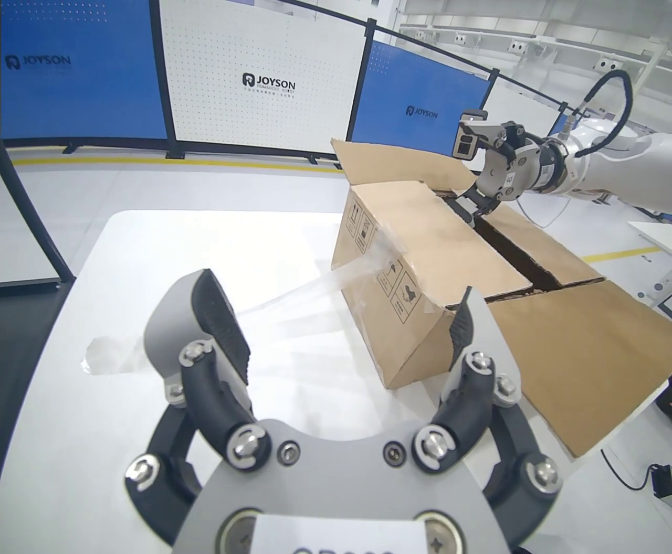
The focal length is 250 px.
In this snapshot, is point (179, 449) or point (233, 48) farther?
point (233, 48)

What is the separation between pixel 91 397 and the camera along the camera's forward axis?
0.24 metres

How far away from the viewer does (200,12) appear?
4.844ft

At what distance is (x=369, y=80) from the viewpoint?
2.10m

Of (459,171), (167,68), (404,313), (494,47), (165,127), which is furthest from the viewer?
(494,47)

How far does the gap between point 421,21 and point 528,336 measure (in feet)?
21.18

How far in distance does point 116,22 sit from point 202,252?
215.8cm

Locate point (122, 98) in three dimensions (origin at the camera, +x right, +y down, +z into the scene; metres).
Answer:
(-1.566, -1.272, 1.643)

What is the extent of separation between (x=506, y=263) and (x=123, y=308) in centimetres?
47.5

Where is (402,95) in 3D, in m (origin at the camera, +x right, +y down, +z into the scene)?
(0.551, -1.695, 2.276)

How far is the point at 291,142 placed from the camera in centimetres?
225.9

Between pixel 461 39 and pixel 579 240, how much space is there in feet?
13.93

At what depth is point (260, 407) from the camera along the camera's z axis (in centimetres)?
27.2

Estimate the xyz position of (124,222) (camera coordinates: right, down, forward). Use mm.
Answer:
(-394, -99, 434)

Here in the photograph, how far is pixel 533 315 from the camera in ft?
0.73

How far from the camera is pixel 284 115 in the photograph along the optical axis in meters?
2.08

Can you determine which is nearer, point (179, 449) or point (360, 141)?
point (179, 449)

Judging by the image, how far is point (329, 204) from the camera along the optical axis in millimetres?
1948

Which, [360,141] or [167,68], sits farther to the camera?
[360,141]

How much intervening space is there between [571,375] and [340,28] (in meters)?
2.53

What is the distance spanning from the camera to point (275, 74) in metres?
1.86

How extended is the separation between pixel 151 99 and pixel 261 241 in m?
2.13

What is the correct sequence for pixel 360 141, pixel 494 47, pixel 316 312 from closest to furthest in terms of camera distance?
pixel 316 312 → pixel 360 141 → pixel 494 47
